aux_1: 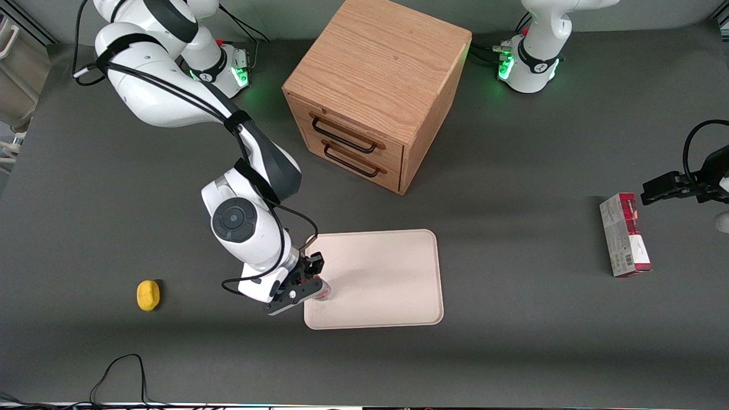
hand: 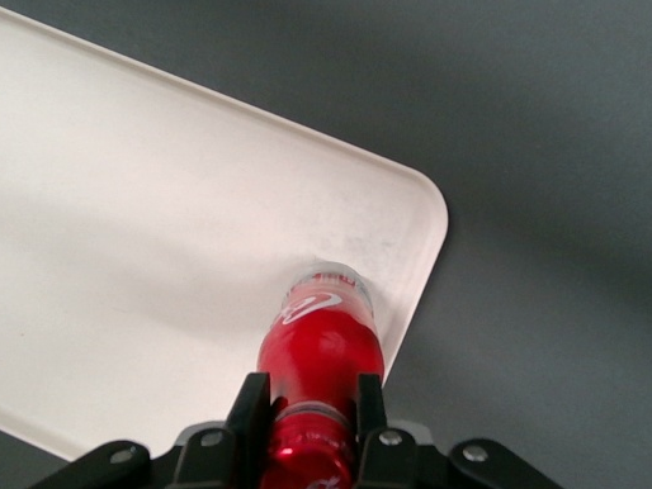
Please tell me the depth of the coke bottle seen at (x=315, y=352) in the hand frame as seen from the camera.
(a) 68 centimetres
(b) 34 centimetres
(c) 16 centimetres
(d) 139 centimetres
c
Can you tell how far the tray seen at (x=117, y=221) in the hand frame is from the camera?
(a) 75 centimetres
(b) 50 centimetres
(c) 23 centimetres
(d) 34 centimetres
d
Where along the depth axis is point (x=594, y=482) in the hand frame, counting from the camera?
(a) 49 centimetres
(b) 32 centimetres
b
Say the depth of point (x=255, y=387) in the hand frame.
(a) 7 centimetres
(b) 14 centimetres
b
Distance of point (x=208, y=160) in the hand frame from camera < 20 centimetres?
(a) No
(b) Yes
a
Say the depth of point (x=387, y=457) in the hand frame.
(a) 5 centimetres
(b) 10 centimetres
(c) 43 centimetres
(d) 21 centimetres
b
